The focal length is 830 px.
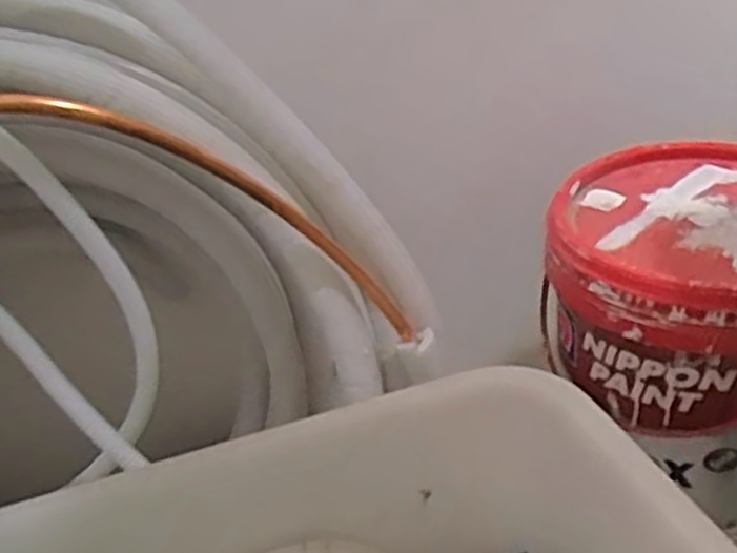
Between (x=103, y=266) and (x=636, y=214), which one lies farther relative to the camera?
(x=636, y=214)

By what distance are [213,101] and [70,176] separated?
0.144 meters

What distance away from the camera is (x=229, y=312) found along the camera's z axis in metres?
0.924

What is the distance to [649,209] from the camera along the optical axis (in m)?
0.892

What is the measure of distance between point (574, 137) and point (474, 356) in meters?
0.330

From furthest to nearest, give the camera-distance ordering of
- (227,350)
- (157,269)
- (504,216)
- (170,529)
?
(504,216)
(227,350)
(157,269)
(170,529)

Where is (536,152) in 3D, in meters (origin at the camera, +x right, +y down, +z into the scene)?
(0.226, -0.166, 1.129)

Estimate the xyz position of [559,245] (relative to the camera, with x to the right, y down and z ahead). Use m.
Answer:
(0.197, -0.032, 0.864)

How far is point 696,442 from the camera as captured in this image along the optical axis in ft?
2.817

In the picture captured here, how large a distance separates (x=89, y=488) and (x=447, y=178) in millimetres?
647

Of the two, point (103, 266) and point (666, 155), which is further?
point (666, 155)

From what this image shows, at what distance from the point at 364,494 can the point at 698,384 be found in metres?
0.378

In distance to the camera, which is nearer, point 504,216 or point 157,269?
point 157,269

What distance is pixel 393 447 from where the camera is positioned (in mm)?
611

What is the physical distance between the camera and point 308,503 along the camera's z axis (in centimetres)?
59.9

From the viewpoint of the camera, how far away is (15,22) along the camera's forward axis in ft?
2.074

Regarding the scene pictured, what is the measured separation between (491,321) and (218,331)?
0.398 m

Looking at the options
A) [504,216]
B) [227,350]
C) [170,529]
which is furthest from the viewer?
[504,216]

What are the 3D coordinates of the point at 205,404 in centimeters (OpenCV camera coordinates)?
(-18.0, 14.1, 90.3)

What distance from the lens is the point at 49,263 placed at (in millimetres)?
687

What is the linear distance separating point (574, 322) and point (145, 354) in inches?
17.72

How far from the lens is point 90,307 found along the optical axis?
0.670 meters

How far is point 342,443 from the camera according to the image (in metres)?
0.604
